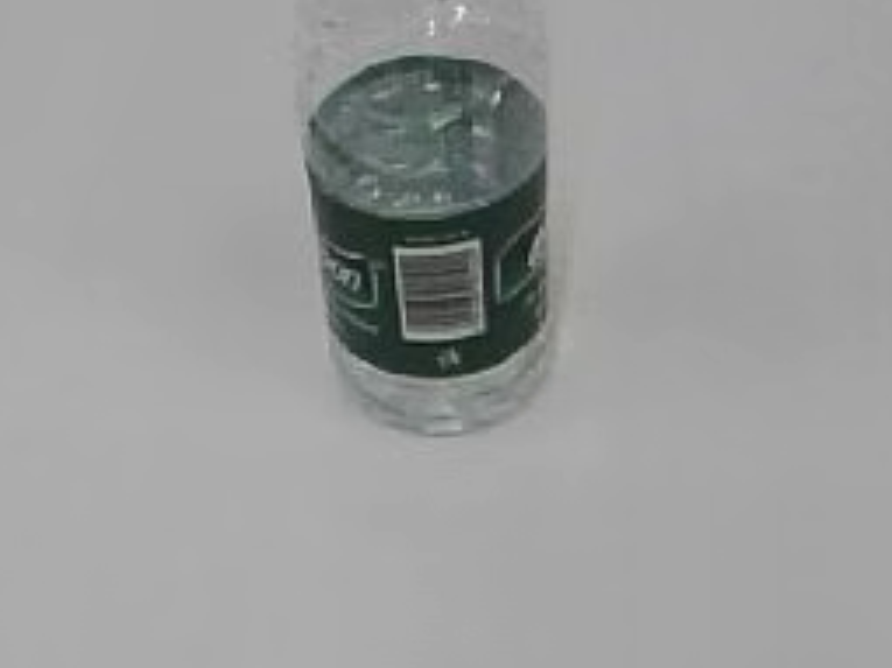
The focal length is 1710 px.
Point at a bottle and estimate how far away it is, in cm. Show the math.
Position in the image: (421, 8)
Endpoints: (306, 125), (547, 122)
Span in the image = sqrt((547 - 306)^2 + (125 - 122)^2) = 241 px
True span ≈ 5.5 cm
Distance from the camera = focal length * true span / span in the image = 1710 * 5.5 / 241 = 39.0 cm
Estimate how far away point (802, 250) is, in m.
0.49
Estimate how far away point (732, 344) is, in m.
0.47
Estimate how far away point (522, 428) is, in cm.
45.8
